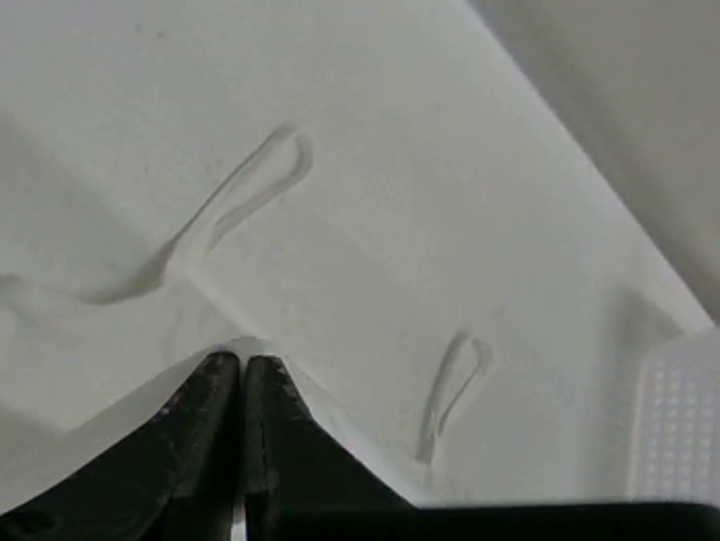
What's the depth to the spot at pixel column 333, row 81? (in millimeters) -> I'd say 409 millimeters.
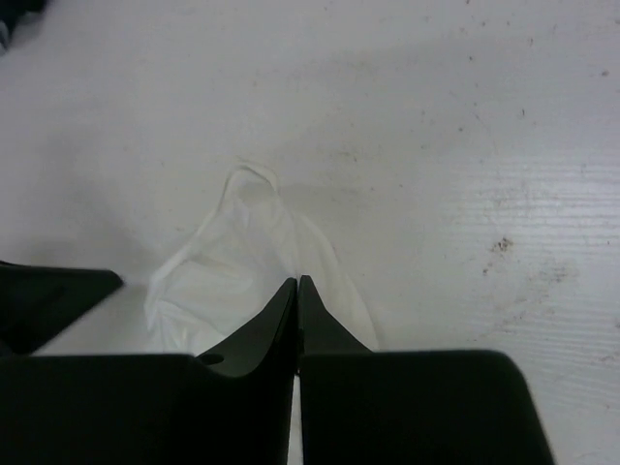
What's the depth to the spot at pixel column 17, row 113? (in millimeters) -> I'd say 444 millimeters.
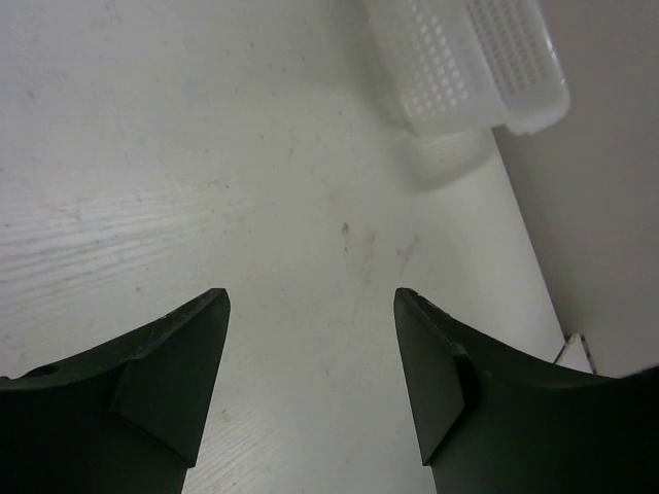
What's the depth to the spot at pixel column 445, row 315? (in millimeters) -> I'd say 112 millimeters.
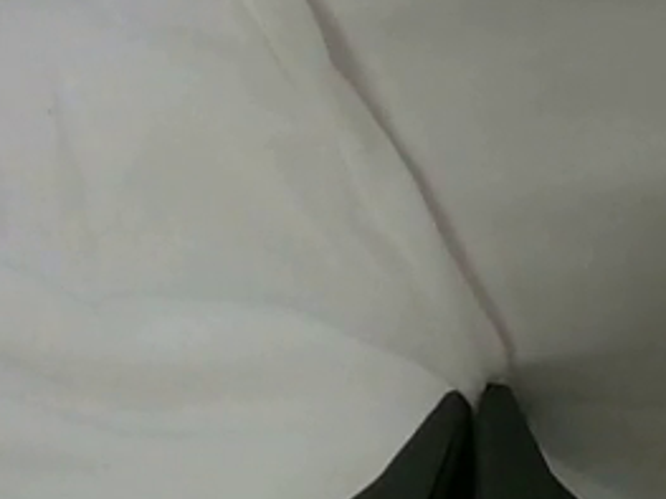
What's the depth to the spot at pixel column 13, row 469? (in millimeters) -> I'd say 267 millimeters.
